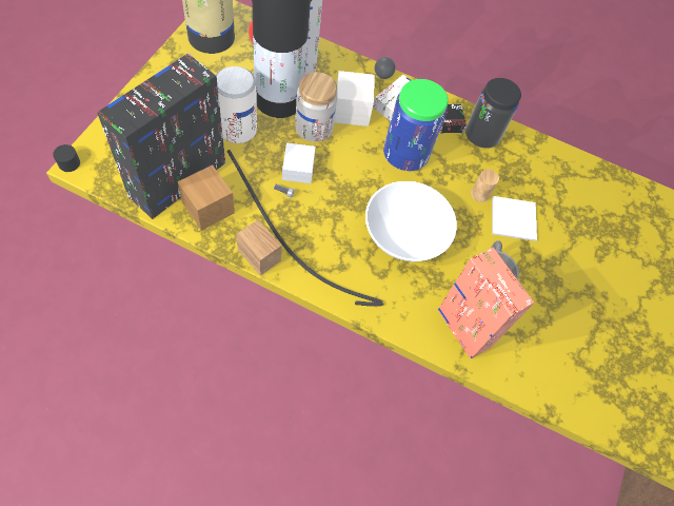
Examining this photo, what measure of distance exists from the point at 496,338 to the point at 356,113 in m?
0.46

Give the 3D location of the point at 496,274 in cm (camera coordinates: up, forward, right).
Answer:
(-2.8, 79.0, 20.5)

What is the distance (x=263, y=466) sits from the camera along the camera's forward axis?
1.69 metres

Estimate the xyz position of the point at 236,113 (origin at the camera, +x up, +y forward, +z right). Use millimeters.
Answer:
(224, 988, -162)

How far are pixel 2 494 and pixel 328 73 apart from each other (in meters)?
1.36

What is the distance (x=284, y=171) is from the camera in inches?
39.86

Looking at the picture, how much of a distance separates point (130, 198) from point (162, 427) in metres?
0.93

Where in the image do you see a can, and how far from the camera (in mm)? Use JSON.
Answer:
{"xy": [237, 103], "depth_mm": 969}

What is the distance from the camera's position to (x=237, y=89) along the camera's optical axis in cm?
96.0

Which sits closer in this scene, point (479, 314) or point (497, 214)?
point (479, 314)

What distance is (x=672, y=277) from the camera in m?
1.02

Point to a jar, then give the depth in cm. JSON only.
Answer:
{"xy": [493, 112], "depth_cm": 102.3}

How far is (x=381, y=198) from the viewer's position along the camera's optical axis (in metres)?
1.00

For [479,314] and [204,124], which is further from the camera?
[204,124]

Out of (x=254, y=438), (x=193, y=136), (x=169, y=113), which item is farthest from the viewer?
(x=254, y=438)

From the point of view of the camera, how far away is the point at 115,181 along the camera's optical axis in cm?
100.2

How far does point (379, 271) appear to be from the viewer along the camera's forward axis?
974 millimetres

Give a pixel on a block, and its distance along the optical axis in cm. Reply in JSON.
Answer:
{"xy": [354, 98], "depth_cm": 105.2}

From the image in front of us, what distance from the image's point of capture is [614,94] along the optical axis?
97.53 inches

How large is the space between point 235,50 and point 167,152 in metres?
0.37
